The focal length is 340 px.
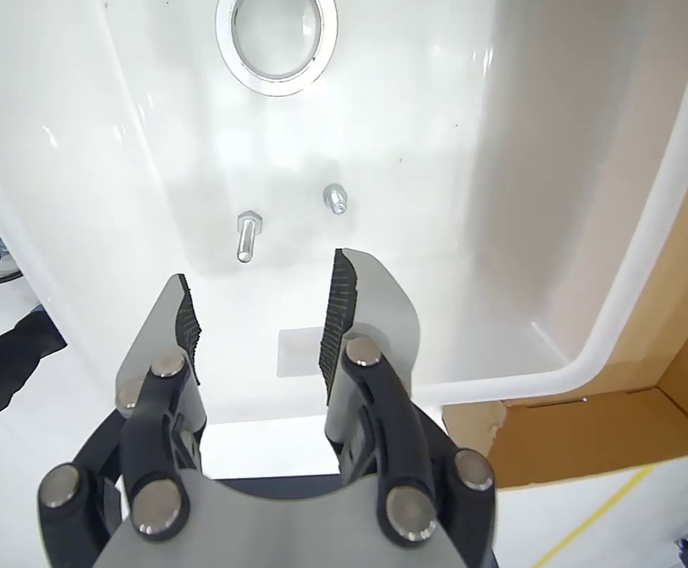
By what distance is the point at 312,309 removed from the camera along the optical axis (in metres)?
0.182

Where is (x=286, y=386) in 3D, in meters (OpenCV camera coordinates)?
(-0.026, 0.044, 0.143)

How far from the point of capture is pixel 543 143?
0.146m

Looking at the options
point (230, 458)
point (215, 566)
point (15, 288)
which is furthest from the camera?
point (15, 288)

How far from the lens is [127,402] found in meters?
0.071

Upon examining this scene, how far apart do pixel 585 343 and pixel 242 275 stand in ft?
0.565

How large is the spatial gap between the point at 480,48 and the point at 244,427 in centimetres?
32.4

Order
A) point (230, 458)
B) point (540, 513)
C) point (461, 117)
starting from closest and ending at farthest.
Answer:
point (461, 117) → point (230, 458) → point (540, 513)

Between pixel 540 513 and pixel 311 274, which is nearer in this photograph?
pixel 311 274

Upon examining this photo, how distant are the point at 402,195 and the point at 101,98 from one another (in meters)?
0.159

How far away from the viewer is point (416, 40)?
151 millimetres

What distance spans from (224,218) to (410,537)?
0.561 feet

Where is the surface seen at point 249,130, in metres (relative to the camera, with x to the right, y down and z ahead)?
(-0.048, -0.076, 0.160)

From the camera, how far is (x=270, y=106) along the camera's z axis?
0.156m

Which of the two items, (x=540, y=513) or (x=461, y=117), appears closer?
(x=461, y=117)

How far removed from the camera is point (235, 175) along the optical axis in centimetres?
17.2

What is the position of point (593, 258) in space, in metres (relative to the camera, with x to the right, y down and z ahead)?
(0.089, -0.009, 0.132)

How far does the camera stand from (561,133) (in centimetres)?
13.6

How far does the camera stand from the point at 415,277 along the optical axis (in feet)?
0.682

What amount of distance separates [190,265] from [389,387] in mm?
161

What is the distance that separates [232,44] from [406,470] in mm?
160

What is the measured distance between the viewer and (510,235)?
0.584ft
